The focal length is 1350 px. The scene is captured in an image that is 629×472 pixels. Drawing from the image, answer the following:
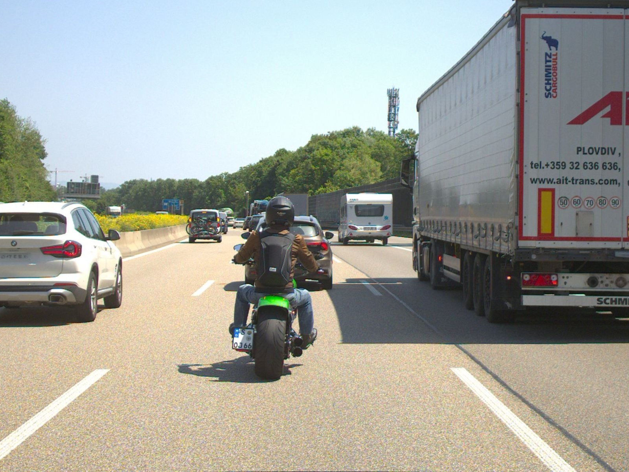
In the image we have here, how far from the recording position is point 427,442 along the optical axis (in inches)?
352

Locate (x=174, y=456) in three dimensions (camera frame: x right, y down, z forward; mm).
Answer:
(-877, 1369, 8435)

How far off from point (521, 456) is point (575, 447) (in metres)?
0.50

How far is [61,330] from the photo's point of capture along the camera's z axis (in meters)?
17.4

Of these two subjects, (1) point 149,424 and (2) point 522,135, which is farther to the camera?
(2) point 522,135

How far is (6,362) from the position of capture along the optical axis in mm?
13708

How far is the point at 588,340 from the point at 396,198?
49.5m

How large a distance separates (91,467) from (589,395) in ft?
16.2

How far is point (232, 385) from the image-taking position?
11795mm

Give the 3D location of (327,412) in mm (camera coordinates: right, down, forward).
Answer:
(95, 1331, 10208)

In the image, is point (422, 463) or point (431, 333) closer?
point (422, 463)

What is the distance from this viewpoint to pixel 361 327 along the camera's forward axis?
17973 mm

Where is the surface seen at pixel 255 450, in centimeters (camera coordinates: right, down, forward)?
(-38, 138, 870)

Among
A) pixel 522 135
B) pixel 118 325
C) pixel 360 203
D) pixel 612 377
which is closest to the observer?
pixel 612 377

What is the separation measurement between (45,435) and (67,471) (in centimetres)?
136

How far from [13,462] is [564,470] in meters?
3.34

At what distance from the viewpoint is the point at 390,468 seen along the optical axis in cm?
807

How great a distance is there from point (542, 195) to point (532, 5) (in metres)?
2.16

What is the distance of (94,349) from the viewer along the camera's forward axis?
14991 mm

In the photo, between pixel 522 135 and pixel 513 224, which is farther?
pixel 513 224

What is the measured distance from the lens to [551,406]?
10.8 metres

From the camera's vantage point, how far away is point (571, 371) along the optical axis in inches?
515

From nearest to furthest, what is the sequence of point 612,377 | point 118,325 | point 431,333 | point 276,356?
1. point 276,356
2. point 612,377
3. point 431,333
4. point 118,325
